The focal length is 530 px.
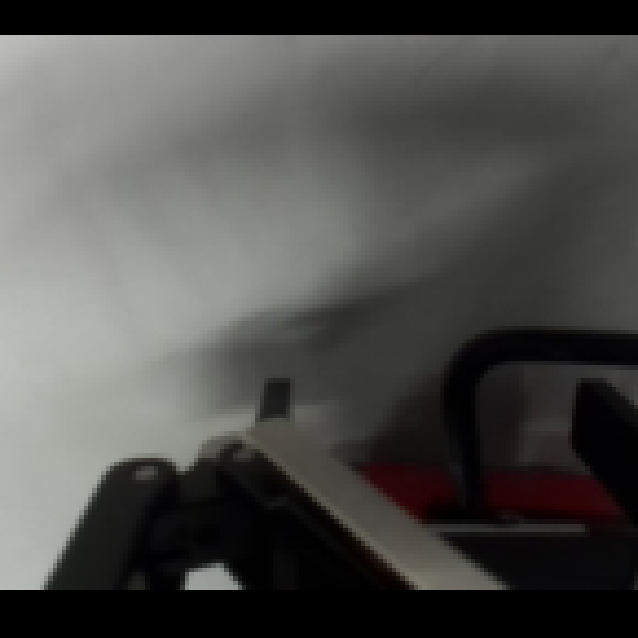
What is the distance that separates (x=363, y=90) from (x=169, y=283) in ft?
0.27

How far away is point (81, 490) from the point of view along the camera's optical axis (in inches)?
7.58

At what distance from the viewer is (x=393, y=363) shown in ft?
0.59

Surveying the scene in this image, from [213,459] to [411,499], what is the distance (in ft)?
0.23

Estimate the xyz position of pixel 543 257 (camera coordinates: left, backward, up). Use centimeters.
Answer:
(-7.2, -16.9, 2.0)

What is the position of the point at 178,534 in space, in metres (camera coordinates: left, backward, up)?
(0.027, -0.101, -0.041)

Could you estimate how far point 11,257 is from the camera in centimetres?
16.2

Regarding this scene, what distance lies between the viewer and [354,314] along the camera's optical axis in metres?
0.17

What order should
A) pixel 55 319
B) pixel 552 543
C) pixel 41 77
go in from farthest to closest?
pixel 55 319
pixel 41 77
pixel 552 543

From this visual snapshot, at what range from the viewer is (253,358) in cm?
17.8

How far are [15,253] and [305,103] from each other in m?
0.10

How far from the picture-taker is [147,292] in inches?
6.63

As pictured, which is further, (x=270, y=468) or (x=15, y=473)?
(x=15, y=473)

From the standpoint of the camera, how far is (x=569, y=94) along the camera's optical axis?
15.3 centimetres

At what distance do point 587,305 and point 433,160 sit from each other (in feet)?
0.24

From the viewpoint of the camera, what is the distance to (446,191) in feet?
0.53

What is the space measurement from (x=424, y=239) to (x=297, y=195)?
42 millimetres

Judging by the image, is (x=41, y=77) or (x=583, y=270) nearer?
(x=41, y=77)

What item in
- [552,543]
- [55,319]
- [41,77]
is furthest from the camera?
[55,319]

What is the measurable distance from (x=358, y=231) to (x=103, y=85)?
82 millimetres

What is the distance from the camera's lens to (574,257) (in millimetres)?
170

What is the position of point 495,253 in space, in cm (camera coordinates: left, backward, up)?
(-5.6, -16.8, 2.1)
